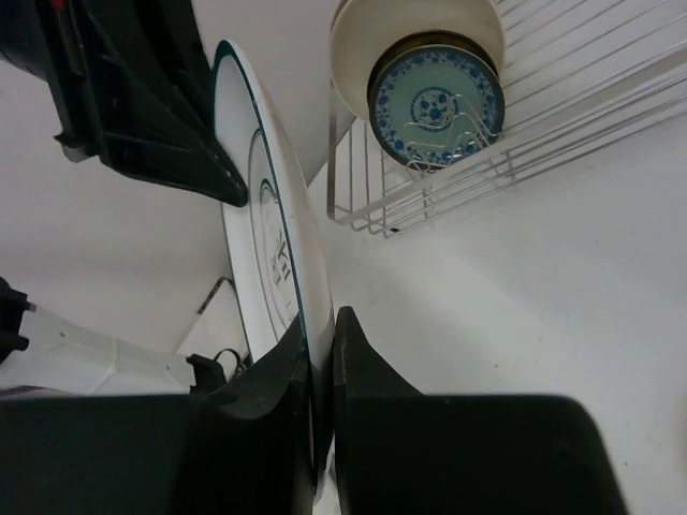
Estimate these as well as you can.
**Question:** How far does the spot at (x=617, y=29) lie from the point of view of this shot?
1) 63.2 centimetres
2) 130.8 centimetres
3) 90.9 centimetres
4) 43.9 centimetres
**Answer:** 4

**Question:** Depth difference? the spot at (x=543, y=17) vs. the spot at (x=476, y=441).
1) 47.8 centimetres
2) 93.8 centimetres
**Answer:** 1

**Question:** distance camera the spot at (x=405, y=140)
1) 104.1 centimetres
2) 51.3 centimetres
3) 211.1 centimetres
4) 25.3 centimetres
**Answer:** 2

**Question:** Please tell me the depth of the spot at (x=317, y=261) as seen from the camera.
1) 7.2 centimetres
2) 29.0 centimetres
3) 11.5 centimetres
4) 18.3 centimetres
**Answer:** 3

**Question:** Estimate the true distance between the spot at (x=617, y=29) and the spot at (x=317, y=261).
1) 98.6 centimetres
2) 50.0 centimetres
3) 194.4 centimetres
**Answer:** 2

